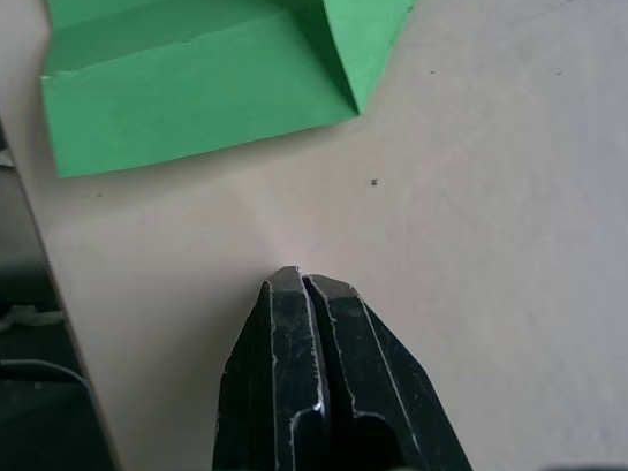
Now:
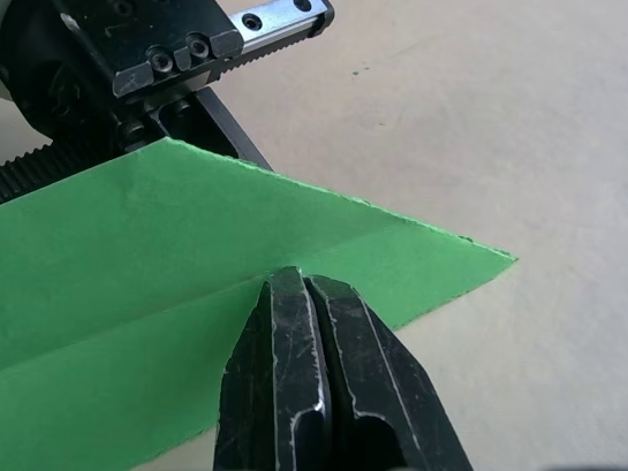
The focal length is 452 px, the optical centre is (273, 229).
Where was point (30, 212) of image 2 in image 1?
moved
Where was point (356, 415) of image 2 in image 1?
on the gripper
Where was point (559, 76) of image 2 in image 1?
out of view
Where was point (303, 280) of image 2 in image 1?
on the gripper
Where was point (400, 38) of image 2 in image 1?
out of view
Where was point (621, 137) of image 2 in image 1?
out of view
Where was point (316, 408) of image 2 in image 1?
on the gripper
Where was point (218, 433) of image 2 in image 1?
on the gripper
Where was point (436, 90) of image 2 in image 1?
out of view
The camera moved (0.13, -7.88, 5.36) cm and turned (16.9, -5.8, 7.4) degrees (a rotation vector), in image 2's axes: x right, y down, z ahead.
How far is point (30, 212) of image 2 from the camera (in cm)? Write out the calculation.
Same point in image 1: it moved, so can't triangulate
Depth ~ 7.8 cm
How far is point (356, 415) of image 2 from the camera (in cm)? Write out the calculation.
Same point in image 1: it moves with the camera, so can't triangulate
Depth ~ 5.7 cm
